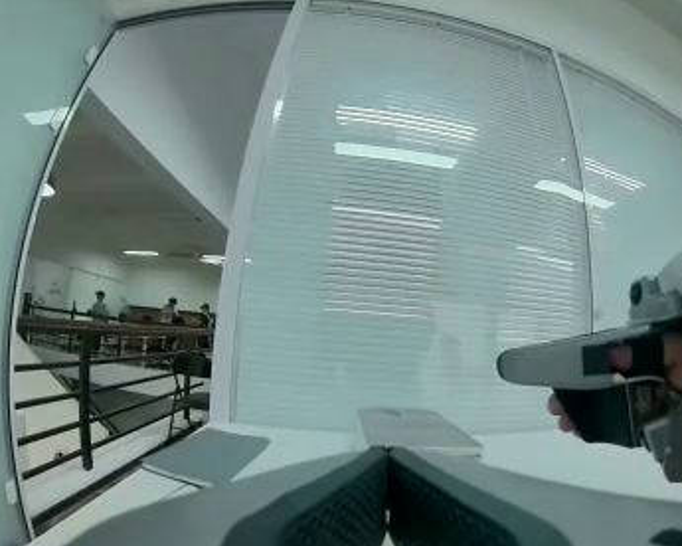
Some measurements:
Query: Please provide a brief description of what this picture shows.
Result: The picture shows a gripper over a white surface beside a glass partition with blinds, with a second hand-held device at the right and an open doorway at the left revealing a railing and people in the background.
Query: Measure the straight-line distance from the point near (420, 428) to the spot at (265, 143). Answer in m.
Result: 0.843 metres
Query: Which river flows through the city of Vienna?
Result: The Danube
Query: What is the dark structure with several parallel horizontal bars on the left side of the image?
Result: It is a railing.
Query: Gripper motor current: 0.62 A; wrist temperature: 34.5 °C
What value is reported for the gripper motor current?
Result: 0.62 A
